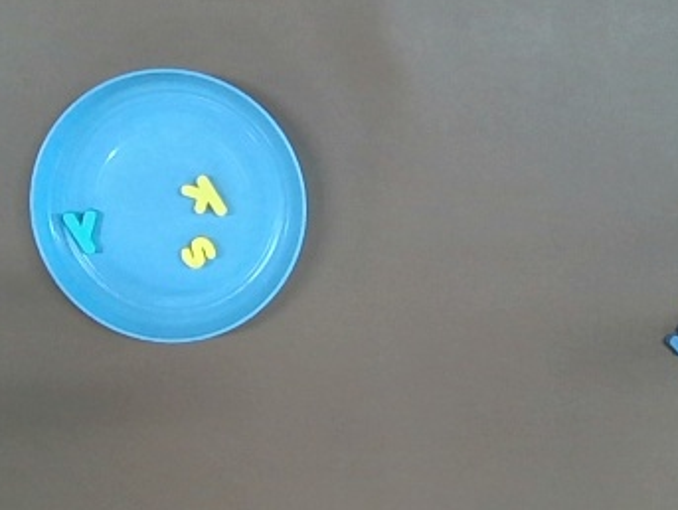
Q1. How far from the camera would you say pixel [137, 388] is?
A. 59 centimeters
B. 6 centimeters
C. 28 centimeters
D. 13 centimeters
A1. A

Q2. how far apart pixel [433, 299] and pixel [127, 44]
A. 8 centimeters
B. 30 centimeters
C. 16 centimeters
A2. B

Q3. Can you tell how far pixel [433, 299] is from the camera?
A. 120 centimeters
B. 60 centimeters
A3. B

Q4. Where along the depth axis is pixel [457, 392], counting from the camera?
A. 61 centimeters
B. 105 centimeters
C. 36 centimeters
A4. A

Q5. What's the camera depth reading for pixel [107, 265]?
A. 35 centimeters
B. 57 centimeters
A5. B

